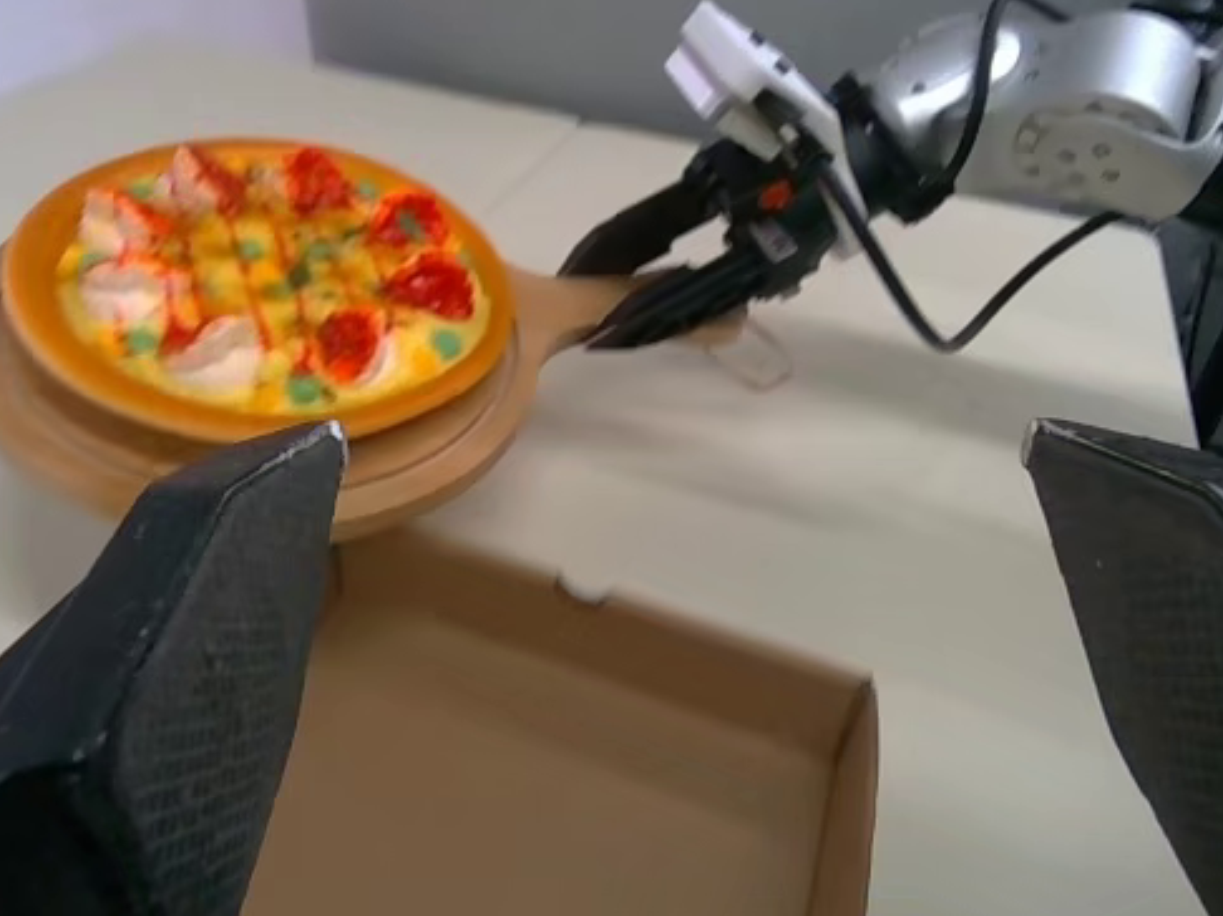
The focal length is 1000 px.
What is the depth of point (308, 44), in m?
0.94
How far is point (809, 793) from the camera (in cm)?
30.5
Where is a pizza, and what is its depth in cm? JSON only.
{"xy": [270, 280], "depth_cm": 33.1}
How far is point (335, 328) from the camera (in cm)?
31.7
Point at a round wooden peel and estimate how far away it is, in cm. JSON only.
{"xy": [56, 436], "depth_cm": 28.7}
